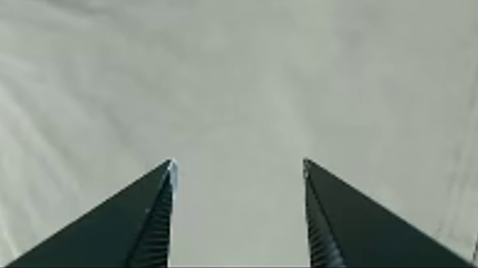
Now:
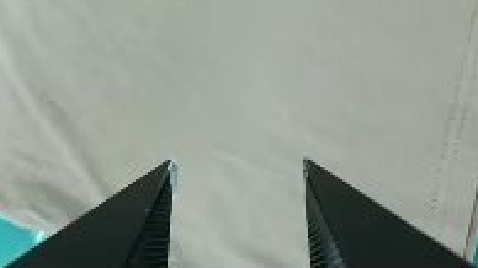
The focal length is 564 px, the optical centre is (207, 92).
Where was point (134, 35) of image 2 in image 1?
hidden
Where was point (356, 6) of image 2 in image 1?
hidden
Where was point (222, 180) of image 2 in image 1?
out of view
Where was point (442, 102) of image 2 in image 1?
out of view
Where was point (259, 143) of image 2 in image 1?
out of view
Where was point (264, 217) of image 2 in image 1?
out of view
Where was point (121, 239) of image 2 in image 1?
on the gripper
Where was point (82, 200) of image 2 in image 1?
out of view
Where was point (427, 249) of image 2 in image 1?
on the gripper
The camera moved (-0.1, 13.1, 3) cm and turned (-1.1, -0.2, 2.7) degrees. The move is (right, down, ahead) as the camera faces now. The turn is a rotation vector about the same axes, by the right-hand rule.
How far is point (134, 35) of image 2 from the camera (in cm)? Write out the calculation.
Same point in image 1: hidden, so can't triangulate
Estimated depth ≈ 38.6 cm
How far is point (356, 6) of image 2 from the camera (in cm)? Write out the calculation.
Same point in image 1: hidden, so can't triangulate
Estimated depth ≈ 32.3 cm
